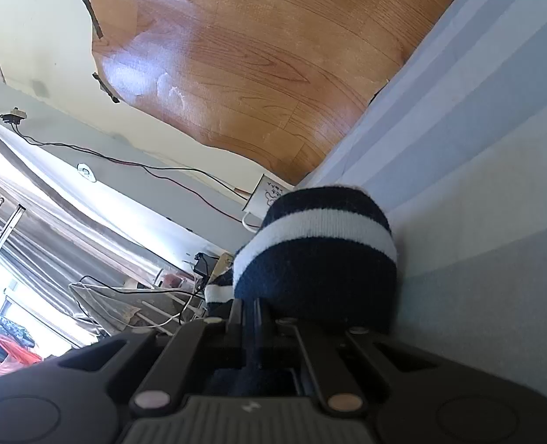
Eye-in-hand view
Give the depth of the sheet at [519, 233] relative to the camera. Give it in cm. Return JSON.
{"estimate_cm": 9.3}
Distance of the spot at [4, 383] from the lens in cm? Return JSON.
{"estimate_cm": 4.7}
How far is the spot at [355, 53] from where the picture was taken in cm? Return JSON.
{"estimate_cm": 35.6}
Work out how far the spot at [406, 200] is from the camera's viewpoint. Give it in cm. Return JSON.
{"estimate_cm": 19.9}
